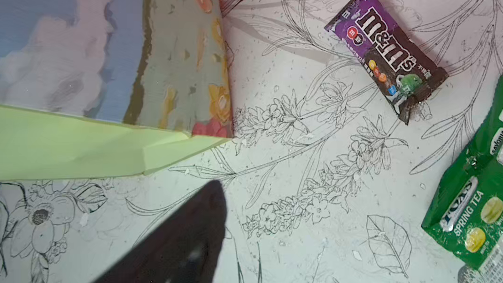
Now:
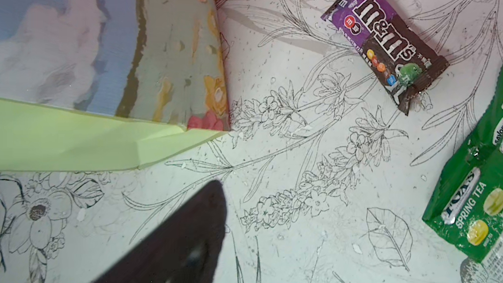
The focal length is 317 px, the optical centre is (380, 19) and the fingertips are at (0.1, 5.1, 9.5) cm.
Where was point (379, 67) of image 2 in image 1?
[381, 78]
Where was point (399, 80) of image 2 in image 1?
[400, 91]
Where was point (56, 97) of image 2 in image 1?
[67, 104]
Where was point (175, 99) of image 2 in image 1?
[179, 106]
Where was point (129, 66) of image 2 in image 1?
[135, 74]
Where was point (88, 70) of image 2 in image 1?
[95, 79]
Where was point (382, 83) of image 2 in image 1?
[383, 93]
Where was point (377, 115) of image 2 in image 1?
[378, 124]
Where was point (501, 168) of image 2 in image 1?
[498, 177]
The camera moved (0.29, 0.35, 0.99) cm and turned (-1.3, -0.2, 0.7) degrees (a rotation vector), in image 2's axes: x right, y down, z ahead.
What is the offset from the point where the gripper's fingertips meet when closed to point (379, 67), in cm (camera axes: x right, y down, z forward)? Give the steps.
Match in image 1: (381, 78)
Lens distortion: small
Without the rotation = (381, 78) rotated by (1.3, 0.2, -0.7) degrees = (383, 71)
Disparity in x = 383 - 379 = 4 px, too small to triangulate
Depth ≈ 28.8 cm
Right of the camera ≈ -0.1 cm
Down from the camera ≈ 4.1 cm
Offset = (right, down, depth) - fingertips = (-0.1, 4.1, 28.8) - (0.1, 5.1, 9.5) = (-0.2, -1.0, 19.3) cm
If I closed now, would that point be between the fingertips? no
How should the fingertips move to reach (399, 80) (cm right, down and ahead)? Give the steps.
Match in image 1: (400, 91)
Lens distortion: small
Without the rotation = (400, 91) rotated by (1.3, 0.2, -0.7) degrees = (402, 83)
Disparity in x = 402 - 399 = 3 px, too small to triangulate
Depth ≈ 28.0 cm
Right of the camera ≈ 1.6 cm
Down from the camera ≈ 5.1 cm
Offset = (right, down, depth) - fingertips = (1.6, 5.1, 28.0) - (0.1, 5.1, 9.5) = (1.5, 0.0, 18.5) cm
If I closed now, would that point be between the fingertips? no
